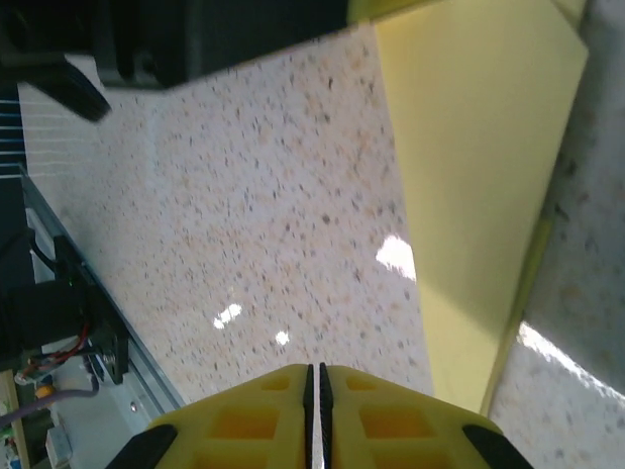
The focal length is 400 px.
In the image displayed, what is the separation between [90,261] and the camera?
15.99 inches

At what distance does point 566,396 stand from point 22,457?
106.78 inches

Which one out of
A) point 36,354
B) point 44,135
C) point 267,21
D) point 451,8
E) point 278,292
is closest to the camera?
point 267,21

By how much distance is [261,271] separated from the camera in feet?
0.613

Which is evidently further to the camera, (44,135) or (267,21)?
(44,135)

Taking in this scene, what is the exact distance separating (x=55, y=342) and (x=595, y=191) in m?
0.446

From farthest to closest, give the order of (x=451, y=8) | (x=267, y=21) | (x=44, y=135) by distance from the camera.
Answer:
1. (x=44, y=135)
2. (x=451, y=8)
3. (x=267, y=21)

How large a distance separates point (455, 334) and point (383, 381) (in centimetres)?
4.8

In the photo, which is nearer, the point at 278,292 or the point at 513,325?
the point at 513,325

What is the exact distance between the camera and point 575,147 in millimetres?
89

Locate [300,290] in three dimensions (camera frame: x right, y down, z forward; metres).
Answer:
(-0.005, 0.024, 0.168)

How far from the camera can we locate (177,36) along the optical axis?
3.37 inches

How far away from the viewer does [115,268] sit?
347 millimetres

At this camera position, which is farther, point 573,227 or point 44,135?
point 44,135

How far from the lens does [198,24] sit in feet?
0.259

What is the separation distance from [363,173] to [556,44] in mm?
63

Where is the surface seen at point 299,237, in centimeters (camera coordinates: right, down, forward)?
(-0.5, 0.1, 16.3)

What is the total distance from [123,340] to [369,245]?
301 millimetres

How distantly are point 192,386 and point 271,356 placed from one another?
109 mm

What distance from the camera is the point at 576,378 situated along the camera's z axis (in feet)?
0.318

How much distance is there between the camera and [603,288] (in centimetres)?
9.0

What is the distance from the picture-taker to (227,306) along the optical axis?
0.705 ft

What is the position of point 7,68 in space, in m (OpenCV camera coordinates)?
(-0.058, -0.032, 0.075)
